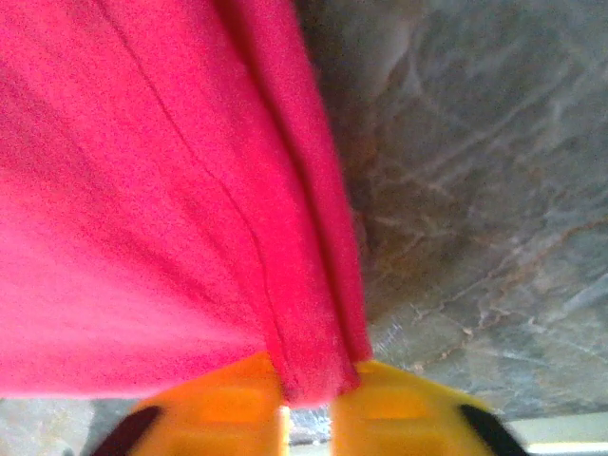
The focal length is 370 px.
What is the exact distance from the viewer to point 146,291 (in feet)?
0.260

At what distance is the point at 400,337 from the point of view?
0.265 feet

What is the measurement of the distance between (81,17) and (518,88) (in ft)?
0.167

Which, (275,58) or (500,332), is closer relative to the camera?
(275,58)

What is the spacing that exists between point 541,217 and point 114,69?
61 millimetres

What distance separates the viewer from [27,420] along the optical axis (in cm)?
21.3

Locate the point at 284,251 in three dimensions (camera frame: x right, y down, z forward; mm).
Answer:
(-4, 4, 62)

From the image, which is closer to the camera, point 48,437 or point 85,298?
point 85,298

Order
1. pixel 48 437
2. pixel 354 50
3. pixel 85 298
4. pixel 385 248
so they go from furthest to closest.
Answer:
pixel 48 437 > pixel 85 298 > pixel 385 248 > pixel 354 50

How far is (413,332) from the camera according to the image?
79 mm

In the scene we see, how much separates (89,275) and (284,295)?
0.044 metres

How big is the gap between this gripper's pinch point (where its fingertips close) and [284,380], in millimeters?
14

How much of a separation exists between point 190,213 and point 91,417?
179mm

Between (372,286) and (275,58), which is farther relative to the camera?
(372,286)

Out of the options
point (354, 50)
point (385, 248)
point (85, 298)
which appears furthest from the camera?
point (85, 298)

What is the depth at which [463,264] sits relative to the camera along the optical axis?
0.061 metres

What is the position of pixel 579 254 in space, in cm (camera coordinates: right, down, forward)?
(4.1, 0.4, 5.6)

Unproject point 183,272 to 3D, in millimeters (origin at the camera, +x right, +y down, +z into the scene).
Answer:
(-25, 9, 74)

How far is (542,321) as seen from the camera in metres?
0.069

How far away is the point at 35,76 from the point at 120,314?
5.8 cm

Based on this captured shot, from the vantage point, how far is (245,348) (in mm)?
91

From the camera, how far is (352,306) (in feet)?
0.229

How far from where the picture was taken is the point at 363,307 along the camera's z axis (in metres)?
0.075

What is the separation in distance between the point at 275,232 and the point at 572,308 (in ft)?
0.177

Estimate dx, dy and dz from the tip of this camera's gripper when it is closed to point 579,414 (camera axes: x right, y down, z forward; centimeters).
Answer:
(6.8, 1.3, 0.0)

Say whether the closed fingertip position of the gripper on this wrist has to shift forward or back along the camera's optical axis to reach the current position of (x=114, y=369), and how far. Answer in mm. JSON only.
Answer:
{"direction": "forward", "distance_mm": 19}

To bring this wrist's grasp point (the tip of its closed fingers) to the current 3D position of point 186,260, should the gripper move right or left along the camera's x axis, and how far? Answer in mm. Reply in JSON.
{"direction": "left", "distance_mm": 24}
